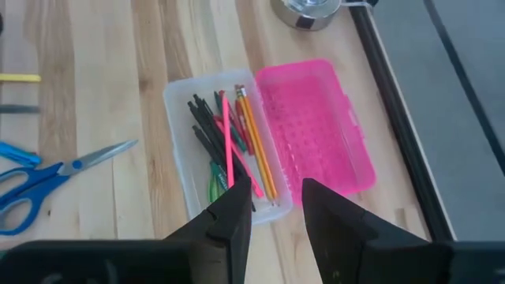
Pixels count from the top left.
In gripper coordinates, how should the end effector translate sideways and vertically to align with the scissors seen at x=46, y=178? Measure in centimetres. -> 27.4 cm to the left, 9.8 cm down
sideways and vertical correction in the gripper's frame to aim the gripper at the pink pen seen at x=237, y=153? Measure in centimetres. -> 3.4 cm to the left, 8.5 cm down
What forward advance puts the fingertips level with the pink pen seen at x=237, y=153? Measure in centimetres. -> 24.3 cm
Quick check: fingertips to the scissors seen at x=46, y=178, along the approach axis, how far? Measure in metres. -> 0.190 m
